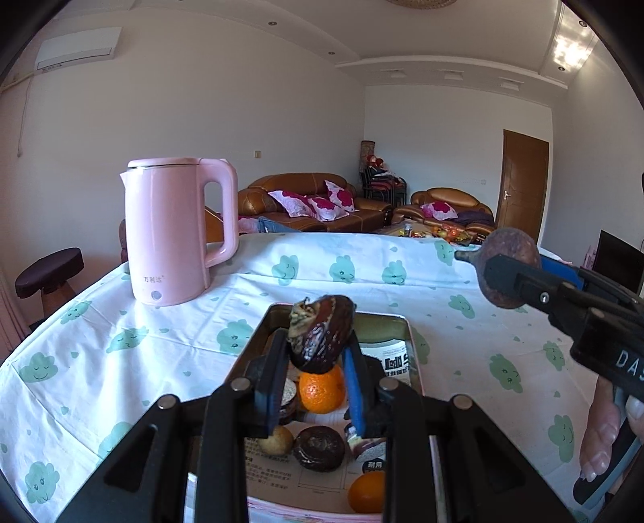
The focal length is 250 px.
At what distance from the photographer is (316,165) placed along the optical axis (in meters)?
3.301

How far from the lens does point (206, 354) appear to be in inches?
9.57

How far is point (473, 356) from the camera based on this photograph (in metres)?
0.243

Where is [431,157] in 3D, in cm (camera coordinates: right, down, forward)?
(199.5, -202.1, 354.7)

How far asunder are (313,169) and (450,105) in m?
2.745

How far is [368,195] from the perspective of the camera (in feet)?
12.590

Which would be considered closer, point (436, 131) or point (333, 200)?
point (333, 200)

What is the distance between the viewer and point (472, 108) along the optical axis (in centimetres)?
278.8

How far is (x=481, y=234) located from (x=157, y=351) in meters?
3.442

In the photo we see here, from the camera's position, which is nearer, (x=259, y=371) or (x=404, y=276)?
(x=259, y=371)

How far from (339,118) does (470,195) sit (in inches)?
96.28

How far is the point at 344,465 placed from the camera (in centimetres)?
14.1

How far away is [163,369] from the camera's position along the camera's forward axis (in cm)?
21.1

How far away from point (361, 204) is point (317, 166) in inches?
32.95

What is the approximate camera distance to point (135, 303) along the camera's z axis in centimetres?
31.4

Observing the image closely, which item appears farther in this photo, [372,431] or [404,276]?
[404,276]

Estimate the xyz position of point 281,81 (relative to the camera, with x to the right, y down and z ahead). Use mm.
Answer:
(-423, -2413, 2350)
